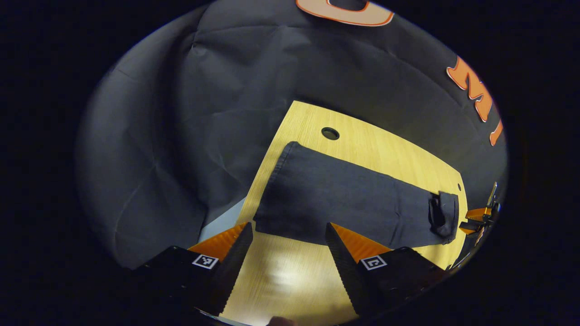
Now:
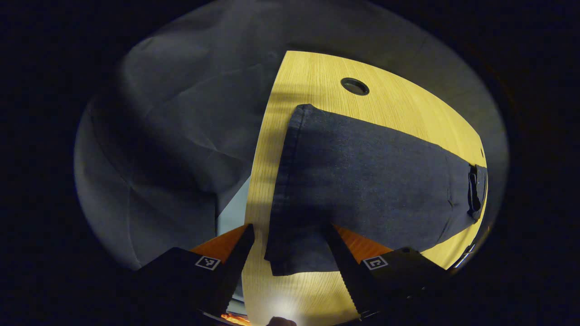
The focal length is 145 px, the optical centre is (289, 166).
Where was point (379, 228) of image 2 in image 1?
hidden
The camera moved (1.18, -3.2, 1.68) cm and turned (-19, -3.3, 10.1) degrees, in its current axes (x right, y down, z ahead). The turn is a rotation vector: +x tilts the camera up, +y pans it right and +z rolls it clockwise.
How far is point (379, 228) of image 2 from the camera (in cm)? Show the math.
Same point in image 1: hidden, so can't triangulate
Depth by eye ~ 15.5 cm
